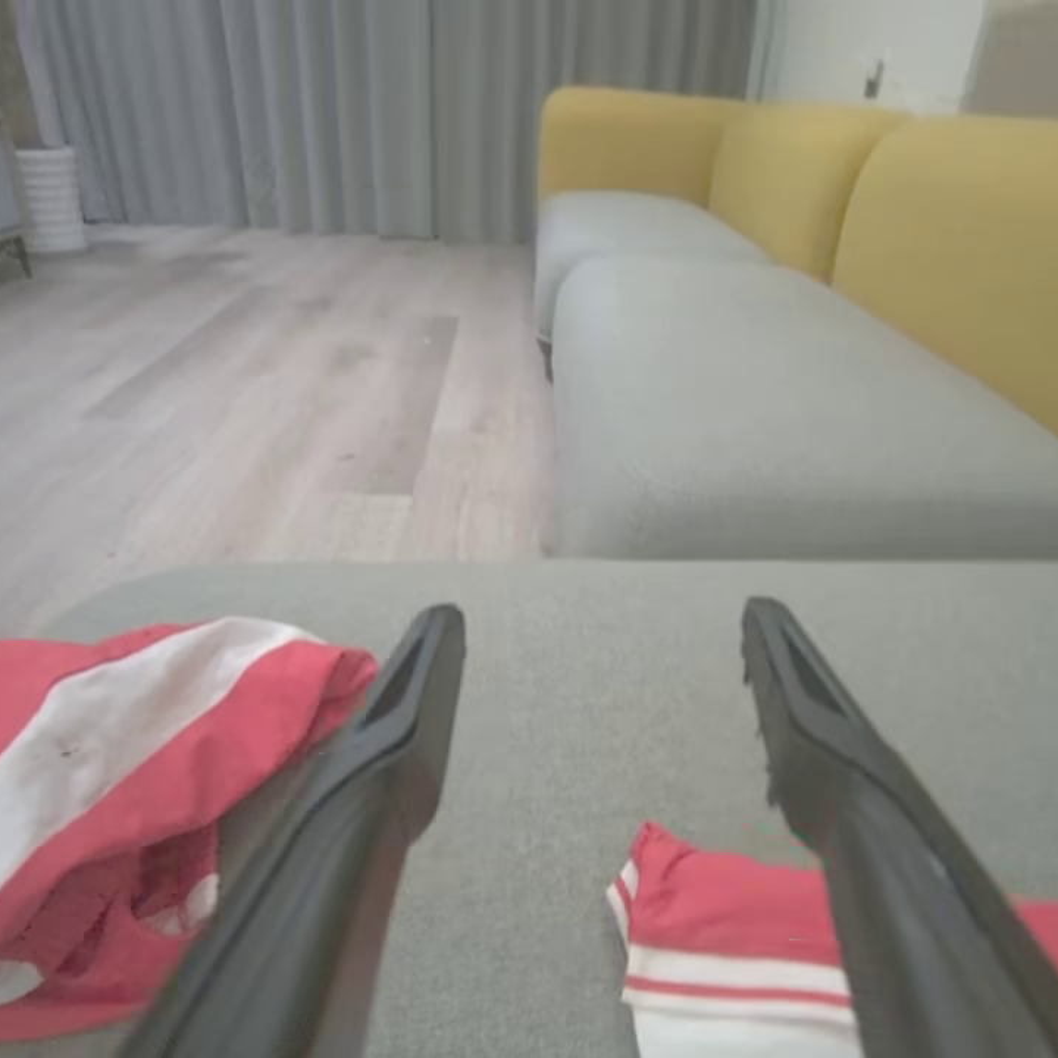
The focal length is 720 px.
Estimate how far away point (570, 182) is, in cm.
269.9
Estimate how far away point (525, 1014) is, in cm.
23.6
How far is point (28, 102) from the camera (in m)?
2.575
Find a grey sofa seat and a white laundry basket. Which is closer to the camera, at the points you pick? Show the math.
Grey sofa seat: at (773, 435), depth ≈ 73.9 cm
White laundry basket: at (49, 166), depth ≈ 255.5 cm
Depths: 73.9 < 255.5
Closer to the camera: grey sofa seat
